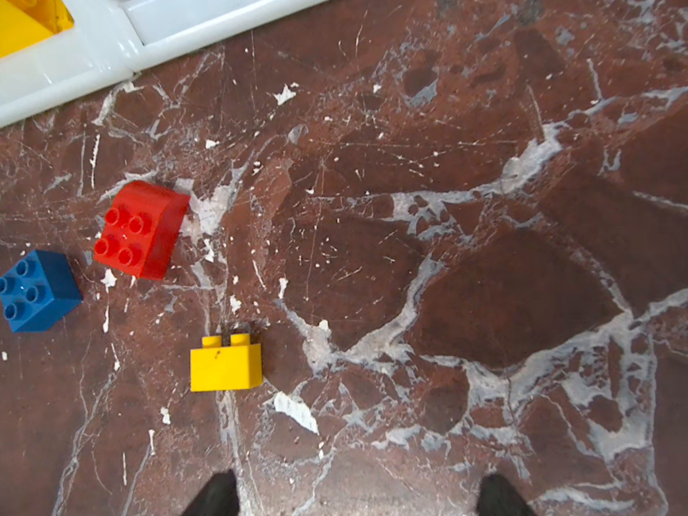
Which side of the red brick at [142, 229] is the inner side, facing the loose blue brick at [37, 289], in the image, left or right?
Answer: left
If this image were split down the middle into two tiles, which tile would lack the red brick at [142, 229], right or left?
Answer: right
Suppose the yellow brick at [224, 363] slid a tiny bit left within the picture. Would its on-screen distance from the loose blue brick at [37, 289] grow?
Answer: no
Scanning the photo from top to bottom, which of the yellow brick at [224, 363] or the red brick at [142, 229] would you reach last?
Answer: the yellow brick
Suppose the wrist-camera picture is spun 180 degrees. Of the red brick at [142, 229] or the yellow brick at [224, 363], which ends up closer to the image's top?
Answer: the yellow brick
